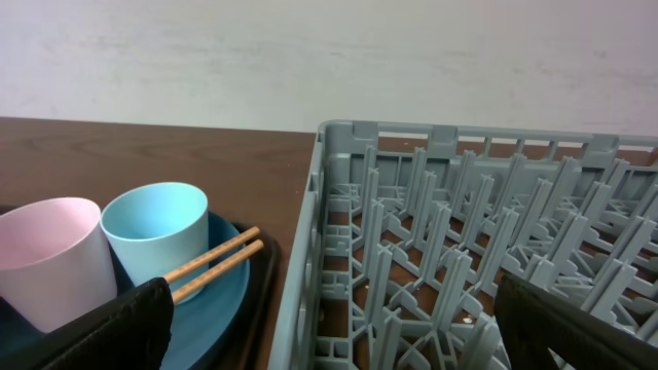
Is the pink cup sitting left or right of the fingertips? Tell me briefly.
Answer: From what I can see, left.
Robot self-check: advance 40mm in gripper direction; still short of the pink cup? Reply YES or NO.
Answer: YES.
